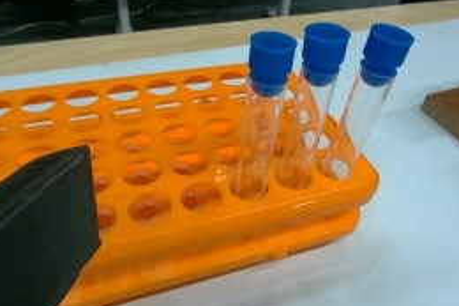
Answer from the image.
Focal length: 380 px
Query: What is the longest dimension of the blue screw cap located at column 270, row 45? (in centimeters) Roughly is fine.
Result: 2 centimeters
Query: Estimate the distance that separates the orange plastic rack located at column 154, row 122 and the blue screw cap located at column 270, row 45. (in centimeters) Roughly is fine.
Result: 10 centimeters
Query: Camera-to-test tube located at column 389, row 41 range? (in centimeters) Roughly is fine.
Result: 14 centimeters
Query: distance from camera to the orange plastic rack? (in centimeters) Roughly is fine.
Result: 21 centimeters
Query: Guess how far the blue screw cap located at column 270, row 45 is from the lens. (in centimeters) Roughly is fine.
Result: 13 centimeters
